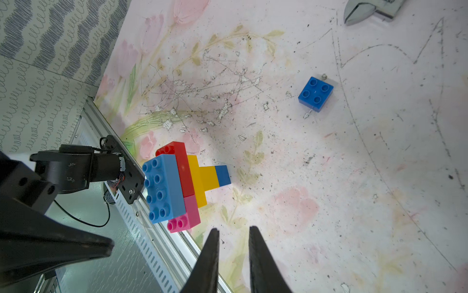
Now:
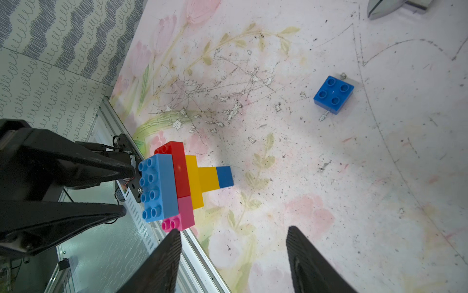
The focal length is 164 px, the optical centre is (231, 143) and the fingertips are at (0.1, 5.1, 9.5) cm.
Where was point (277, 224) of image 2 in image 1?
[267, 215]
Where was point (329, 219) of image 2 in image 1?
[314, 208]
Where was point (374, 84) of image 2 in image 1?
[350, 84]
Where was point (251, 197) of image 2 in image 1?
[243, 192]
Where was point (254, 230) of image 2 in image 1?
[246, 223]
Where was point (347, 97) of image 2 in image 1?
[327, 96]
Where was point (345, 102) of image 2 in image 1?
[325, 101]
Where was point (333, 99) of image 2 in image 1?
[315, 98]
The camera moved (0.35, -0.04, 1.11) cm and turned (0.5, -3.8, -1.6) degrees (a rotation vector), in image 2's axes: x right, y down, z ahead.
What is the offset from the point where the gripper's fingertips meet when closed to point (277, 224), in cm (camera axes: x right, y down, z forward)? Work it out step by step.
In image 1: (267, 215)
Lens distortion: small
Without the rotation = (267, 215) rotated by (-0.5, 3.8, 1.6) degrees = (277, 219)
Parallax in y = 219 - 224 = -5 px, too small to triangulate
Depth ≈ 23.8 cm
Right of the camera ≈ 6.6 cm
Down from the camera ≈ 10.9 cm
From the fingertips = (right, down, depth) - fingertips = (6.6, 10.9, 23.8) - (0.1, 5.1, 9.5) = (6.5, 5.8, 14.3) cm
Between the fingers? no
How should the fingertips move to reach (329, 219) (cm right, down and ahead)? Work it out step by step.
In image 1: (314, 208)
Lens distortion: small
Without the rotation = (314, 208) rotated by (-0.5, 3.8, 1.6) degrees = (327, 215)
Parallax in y = 215 - 219 = -4 px, too small to triangulate
Depth ≈ 20.6 cm
Right of the camera ≈ 12.3 cm
Down from the camera ≈ 8.9 cm
From the fingertips = (right, down, depth) - fingertips = (12.3, 8.9, 20.6) - (0.1, 5.1, 9.5) = (12.2, 3.8, 11.1) cm
Between the fingers? no
